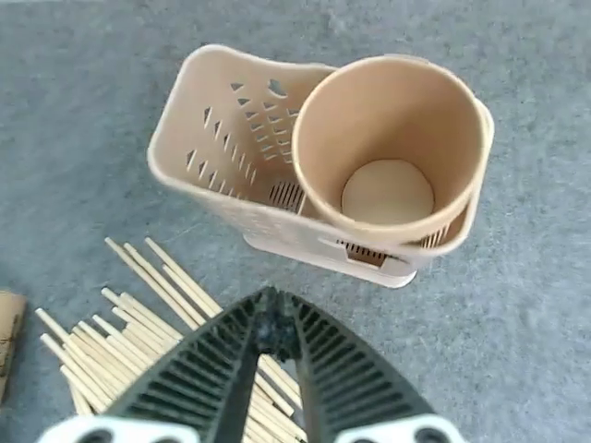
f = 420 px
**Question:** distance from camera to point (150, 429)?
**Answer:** 7.5 cm.

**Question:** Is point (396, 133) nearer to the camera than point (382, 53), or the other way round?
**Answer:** Point (396, 133).

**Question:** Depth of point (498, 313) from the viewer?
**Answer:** 30.6 cm.

